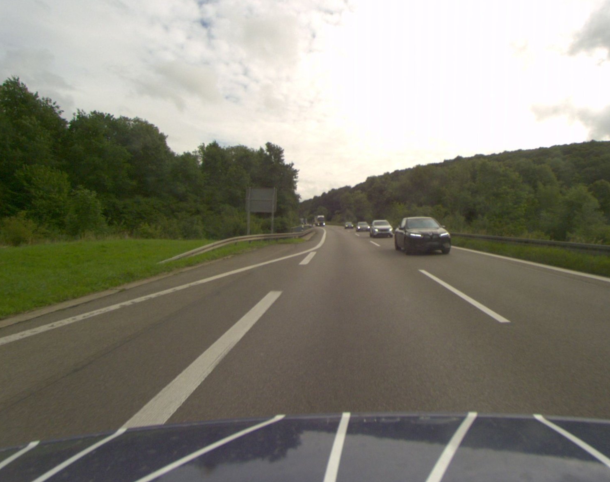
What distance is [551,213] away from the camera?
7131 cm

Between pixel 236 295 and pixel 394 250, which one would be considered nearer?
pixel 236 295

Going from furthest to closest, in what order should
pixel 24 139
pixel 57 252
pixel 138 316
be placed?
pixel 24 139
pixel 57 252
pixel 138 316

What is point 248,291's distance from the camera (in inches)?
386

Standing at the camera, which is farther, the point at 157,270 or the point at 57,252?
the point at 57,252

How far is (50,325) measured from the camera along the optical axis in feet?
23.3

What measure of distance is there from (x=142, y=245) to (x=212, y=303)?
14.8m

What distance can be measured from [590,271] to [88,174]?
5369cm

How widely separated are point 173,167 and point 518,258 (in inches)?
2015

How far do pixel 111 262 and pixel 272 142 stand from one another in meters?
63.4

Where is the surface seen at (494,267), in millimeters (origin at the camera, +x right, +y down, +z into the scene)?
(6179, 859, 11472)

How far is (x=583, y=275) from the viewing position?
9247mm

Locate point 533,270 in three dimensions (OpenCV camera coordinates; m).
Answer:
(6.97, 0.89, 10.61)

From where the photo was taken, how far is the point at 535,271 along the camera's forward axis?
10331 millimetres

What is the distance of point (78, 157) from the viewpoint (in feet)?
158

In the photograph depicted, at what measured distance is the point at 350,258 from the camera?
16800 mm

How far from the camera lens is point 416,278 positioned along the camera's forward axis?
1008 centimetres

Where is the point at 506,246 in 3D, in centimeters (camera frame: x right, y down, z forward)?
(858, 22, 1487)

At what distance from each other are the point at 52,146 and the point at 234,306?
167 feet

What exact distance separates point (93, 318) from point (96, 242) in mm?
18470

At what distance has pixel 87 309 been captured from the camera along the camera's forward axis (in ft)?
27.3

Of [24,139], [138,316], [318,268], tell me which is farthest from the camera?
[24,139]

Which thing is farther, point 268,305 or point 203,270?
point 203,270
